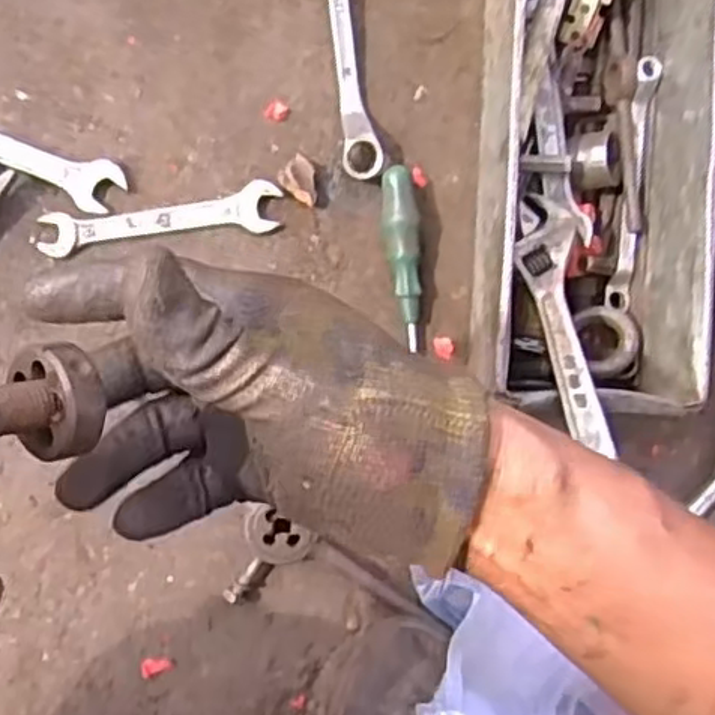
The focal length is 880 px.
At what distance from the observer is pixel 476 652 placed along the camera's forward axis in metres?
0.375

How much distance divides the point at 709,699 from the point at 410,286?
32.4cm

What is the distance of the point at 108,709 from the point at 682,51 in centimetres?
53.4

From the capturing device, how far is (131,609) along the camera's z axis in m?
0.543

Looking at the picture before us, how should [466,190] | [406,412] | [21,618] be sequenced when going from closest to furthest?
[406,412] → [21,618] → [466,190]

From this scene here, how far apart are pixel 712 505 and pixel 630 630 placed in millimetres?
329

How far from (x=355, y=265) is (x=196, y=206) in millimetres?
108

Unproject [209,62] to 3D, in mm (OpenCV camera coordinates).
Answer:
(-94, -186, 557)

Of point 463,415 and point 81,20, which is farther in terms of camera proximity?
point 81,20

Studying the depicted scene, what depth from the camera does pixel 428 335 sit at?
0.578 metres

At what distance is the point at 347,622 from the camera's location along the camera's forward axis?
0.567m

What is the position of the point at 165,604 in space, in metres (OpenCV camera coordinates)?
(-0.123, 0.158, 0.547)

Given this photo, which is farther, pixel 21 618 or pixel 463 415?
pixel 21 618

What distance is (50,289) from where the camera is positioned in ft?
1.000

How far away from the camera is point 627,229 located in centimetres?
56.9

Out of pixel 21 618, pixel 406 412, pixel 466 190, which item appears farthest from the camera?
pixel 466 190

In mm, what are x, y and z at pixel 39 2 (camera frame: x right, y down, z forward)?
(-197, -219, 540)

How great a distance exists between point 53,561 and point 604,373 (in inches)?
14.34

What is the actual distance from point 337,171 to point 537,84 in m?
0.132

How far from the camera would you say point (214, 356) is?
0.831 feet

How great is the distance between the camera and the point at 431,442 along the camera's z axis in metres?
0.269

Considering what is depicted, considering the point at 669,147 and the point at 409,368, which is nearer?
the point at 409,368

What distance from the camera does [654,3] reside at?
572 millimetres
